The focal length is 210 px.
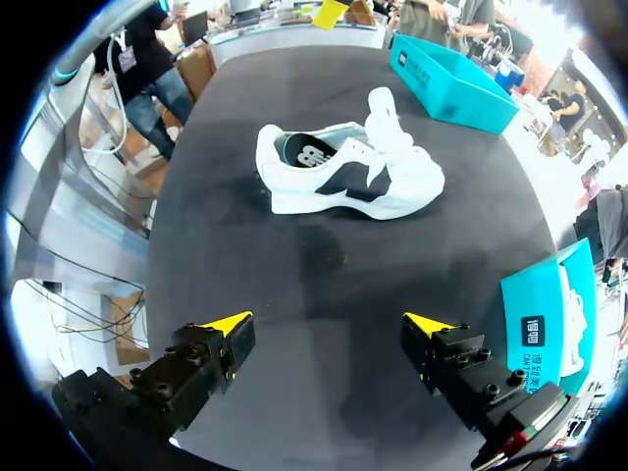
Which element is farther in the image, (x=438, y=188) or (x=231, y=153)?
(x=231, y=153)

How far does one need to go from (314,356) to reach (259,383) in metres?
0.091

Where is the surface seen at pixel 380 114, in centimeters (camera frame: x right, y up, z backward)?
(5.7, 13.8, -18.9)

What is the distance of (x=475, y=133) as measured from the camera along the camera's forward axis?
1.354 feet

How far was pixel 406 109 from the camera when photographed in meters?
0.416

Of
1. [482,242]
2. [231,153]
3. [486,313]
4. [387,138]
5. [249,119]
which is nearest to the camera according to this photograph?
[387,138]

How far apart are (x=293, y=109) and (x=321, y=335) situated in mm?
452

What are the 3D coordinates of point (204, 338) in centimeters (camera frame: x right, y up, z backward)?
(-4.7, -3.7, -6.3)

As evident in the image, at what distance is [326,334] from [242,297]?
0.413ft

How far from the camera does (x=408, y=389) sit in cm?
22.8

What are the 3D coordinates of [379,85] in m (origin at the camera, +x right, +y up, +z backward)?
(0.145, 0.441, -0.451)

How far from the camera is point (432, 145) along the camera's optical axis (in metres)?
0.375

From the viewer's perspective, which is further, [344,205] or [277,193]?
[344,205]

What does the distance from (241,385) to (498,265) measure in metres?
0.482

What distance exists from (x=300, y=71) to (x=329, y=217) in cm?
52.0

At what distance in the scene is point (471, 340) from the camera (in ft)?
0.206

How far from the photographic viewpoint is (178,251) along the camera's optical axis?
11.12 inches

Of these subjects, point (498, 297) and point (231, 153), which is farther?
point (231, 153)

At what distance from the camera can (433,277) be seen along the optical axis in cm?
28.4

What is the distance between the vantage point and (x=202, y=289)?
0.871ft

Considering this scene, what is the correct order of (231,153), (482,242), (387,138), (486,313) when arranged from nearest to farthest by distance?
(387,138), (486,313), (482,242), (231,153)

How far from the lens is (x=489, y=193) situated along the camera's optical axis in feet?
1.130

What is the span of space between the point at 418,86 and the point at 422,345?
61.8 centimetres
